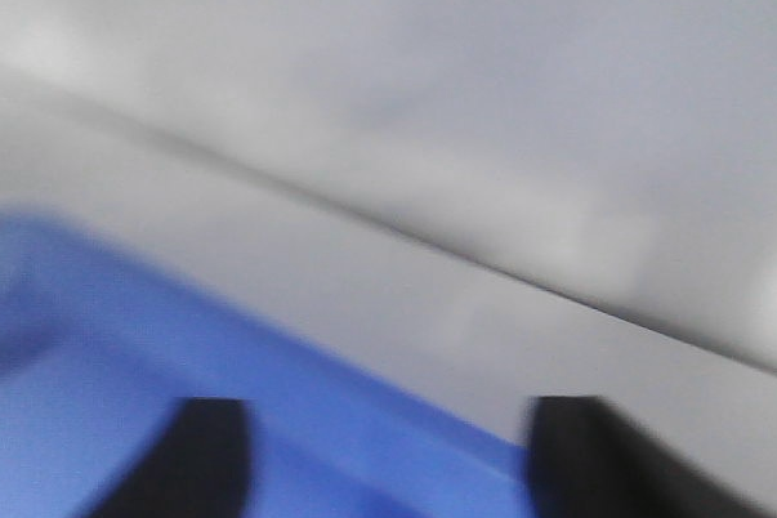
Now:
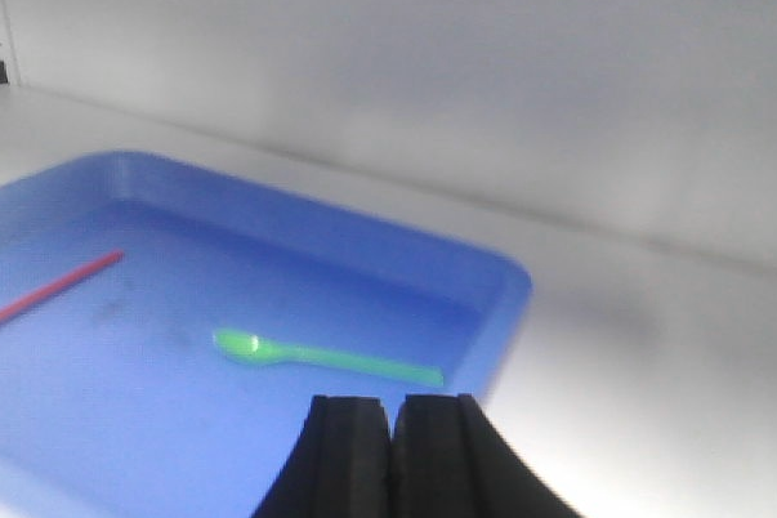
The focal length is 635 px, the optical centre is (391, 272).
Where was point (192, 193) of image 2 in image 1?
[96, 329]
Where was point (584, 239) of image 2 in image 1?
[706, 374]
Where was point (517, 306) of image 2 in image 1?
out of view
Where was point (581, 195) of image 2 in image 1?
[703, 303]
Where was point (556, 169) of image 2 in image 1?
[662, 263]
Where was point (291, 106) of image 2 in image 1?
[271, 151]
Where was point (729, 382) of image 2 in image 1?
out of view
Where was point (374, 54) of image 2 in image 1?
[377, 85]
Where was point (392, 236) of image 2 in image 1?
[382, 440]
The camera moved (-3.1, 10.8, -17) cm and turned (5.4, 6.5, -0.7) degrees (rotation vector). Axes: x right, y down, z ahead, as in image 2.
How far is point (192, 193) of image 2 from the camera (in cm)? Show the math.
Same point in image 1: (96, 329)
Lens distortion: small
Without the rotation = (96, 329) rotated by (-5.4, -6.5, 0.7) degrees = (-3, 391)
Parallax in y = 391 - 193 = 198 px
Pixels from centre = 391 - 272 = 119 px
Depth = (focal length · move down - pixels from centre · move ahead) / parallax = (635 · 10.8 - 119 · (-17)) / 198 = (6858 - (-2023)) / 198 = 8881 / 198 = 44.9 cm
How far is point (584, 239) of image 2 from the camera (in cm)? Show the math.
Same point in image 1: (706, 374)
Lens distortion: small
Without the rotation = (706, 374) rotated by (-5.4, -6.5, 0.7) degrees = (624, 433)
Parallax in y = 433 - 239 = 194 px
Pixels from centre = 433 - 272 = 161 px
Depth = (focal length · move down - pixels from centre · move ahead) / parallax = (635 · 10.8 - 161 · (-17)) / 194 = (6858 - (-2737)) / 194 = 9595 / 194 = 49.5 cm
